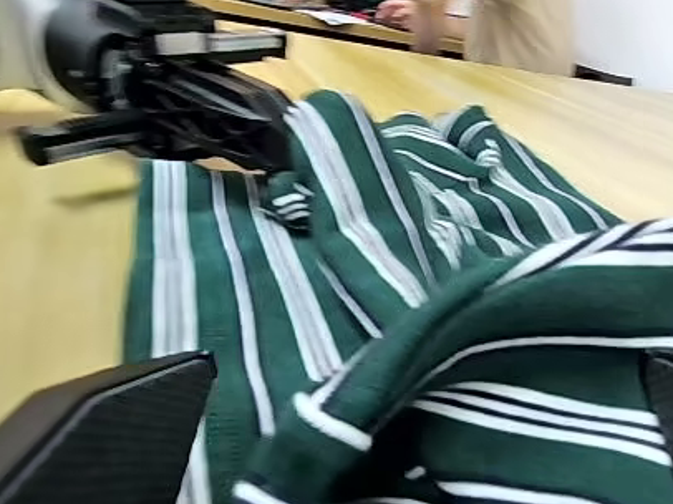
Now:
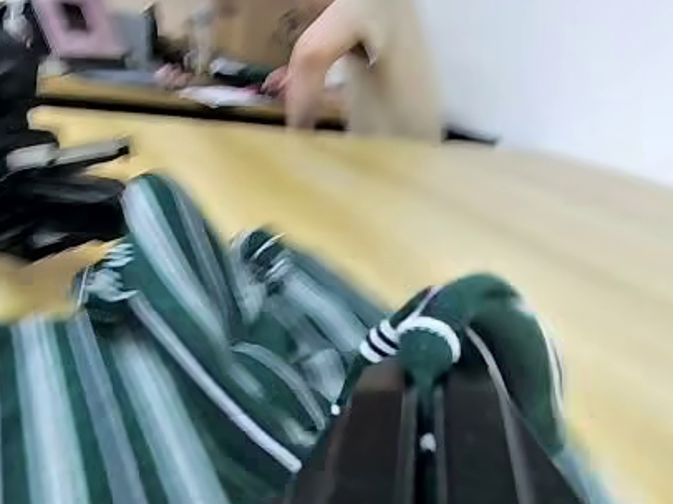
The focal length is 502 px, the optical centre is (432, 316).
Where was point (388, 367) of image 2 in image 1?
on the gripper
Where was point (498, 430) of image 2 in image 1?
on the gripper
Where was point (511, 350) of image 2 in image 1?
on the gripper
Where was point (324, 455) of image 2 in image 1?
on the gripper
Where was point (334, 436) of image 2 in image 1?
on the gripper
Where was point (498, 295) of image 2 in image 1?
on the gripper
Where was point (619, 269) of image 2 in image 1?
out of view
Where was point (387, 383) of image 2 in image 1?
on the gripper
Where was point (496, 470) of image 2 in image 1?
on the gripper
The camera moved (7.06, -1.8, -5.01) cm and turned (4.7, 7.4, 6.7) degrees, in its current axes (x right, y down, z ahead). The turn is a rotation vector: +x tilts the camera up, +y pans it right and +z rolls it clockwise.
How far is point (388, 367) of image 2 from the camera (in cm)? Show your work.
Same point in image 1: it moves with the camera, so can't triangulate
Estimated depth ~ 8.2 cm
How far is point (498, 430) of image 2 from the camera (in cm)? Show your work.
Same point in image 1: it moves with the camera, so can't triangulate
Estimated depth ~ 6.9 cm
